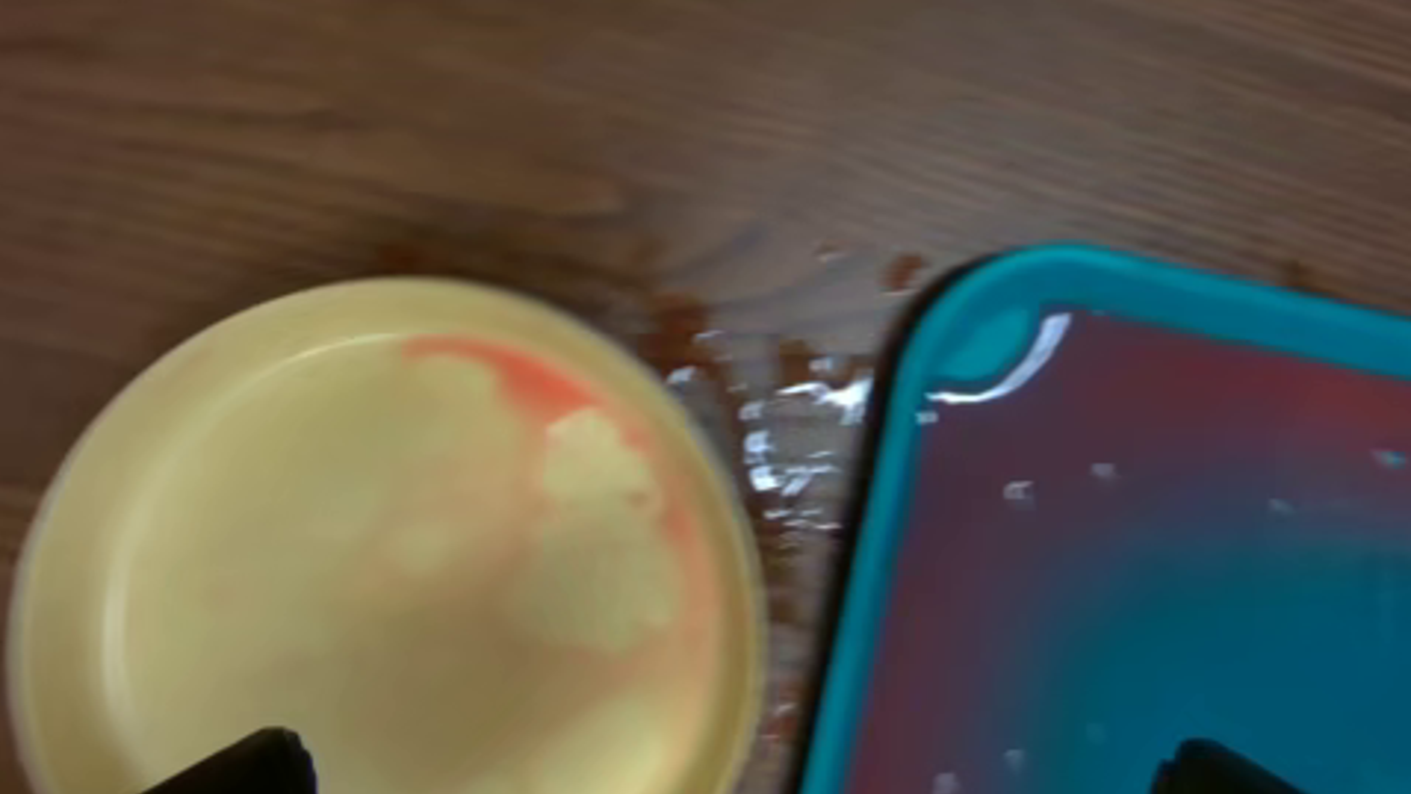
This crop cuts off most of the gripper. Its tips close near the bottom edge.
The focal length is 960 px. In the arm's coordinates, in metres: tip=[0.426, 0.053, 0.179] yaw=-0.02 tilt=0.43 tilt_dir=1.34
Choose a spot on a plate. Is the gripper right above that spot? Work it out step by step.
Plate: pixel (382, 618)
Spot straight below the gripper: (675, 539)
Offset right in the image ≈ -0.083 m
Offset up in the image ≈ -0.024 m
Image right, in the arm's axes = (cos(yaw), sin(yaw)) = (cos(-0.02), sin(-0.02)) = (1.000, -0.020)
Image up, in the arm's axes = (-sin(yaw), cos(yaw)) = (0.020, 1.000)
Move = offset right * image right + offset up * image up = -0.083 * (1.000, -0.020) + (-0.024) * (0.020, 1.000) = (-0.083, -0.022) m
New position = tip + move = (0.426, 0.053) + (-0.083, -0.022) = (0.343, 0.031) m
Length of the move = sqrt((-0.083)^2 + (-0.022)^2) = 0.086 m
Lined up (within 0.02 m)? 0.086 >= 0.02, so no
